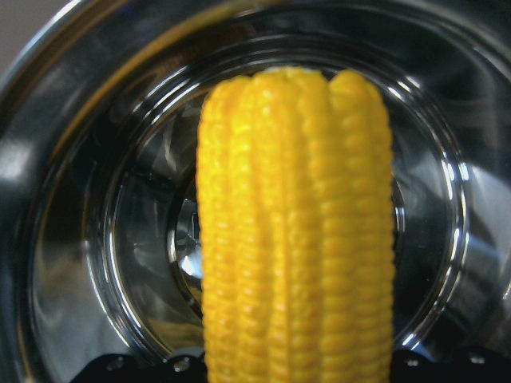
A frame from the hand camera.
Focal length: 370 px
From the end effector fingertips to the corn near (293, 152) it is 9.8 centimeters.
